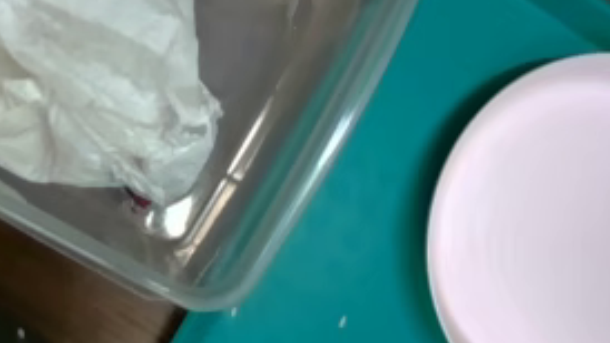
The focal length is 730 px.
What is the true 3D distance from the spot at pixel (230,219) to the spot at pixel (435,87) in cm? Digits only. 12.4
Measure how far the spot at pixel (250,110) and the spot at pixel (433,255) are from each other. (Unit: cm) Digits only. 11.4
What depth would a depth sensor at the camera report for the spot at pixel (528,299) in cm? Digits only. 39.4
Let me check the distance from the spot at pixel (528,299) to the spot at pixel (495,297). (Unit: cm) Digits only. 1.9
Tell me if the spot at pixel (250,110) is nearer to the camera than 60 cm. Yes.
From where this photo was taken, how far away is the spot at pixel (435,87) in cm? Digits only. 38.4
how far away is the spot at pixel (495,297) from the camera in this shot
(Unit: cm) Digits only. 38.8
